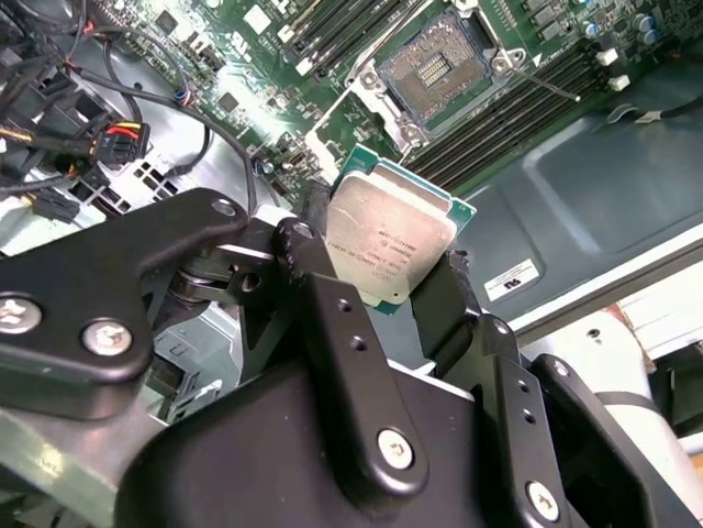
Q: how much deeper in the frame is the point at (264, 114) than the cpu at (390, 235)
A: 16.2 cm
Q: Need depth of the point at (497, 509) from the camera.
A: 6.7 cm
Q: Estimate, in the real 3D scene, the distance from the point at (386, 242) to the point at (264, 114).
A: 20.1 cm
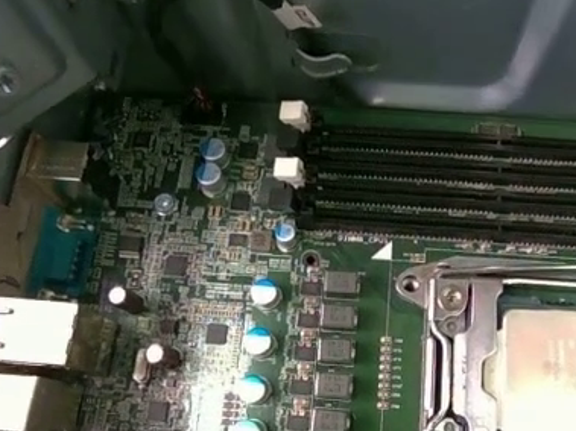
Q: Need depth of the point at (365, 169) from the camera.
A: 19.8 cm
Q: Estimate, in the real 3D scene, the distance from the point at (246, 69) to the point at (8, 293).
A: 9.8 cm
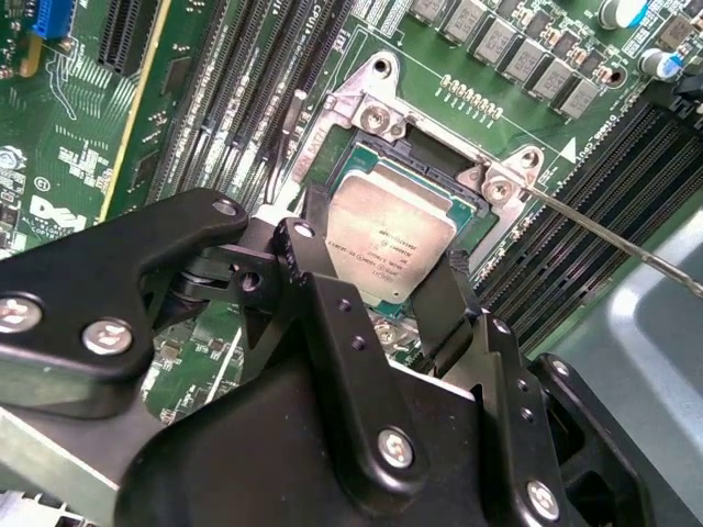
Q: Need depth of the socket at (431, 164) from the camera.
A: 14.2 cm
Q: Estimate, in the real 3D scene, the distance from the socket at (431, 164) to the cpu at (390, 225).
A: 2.4 cm
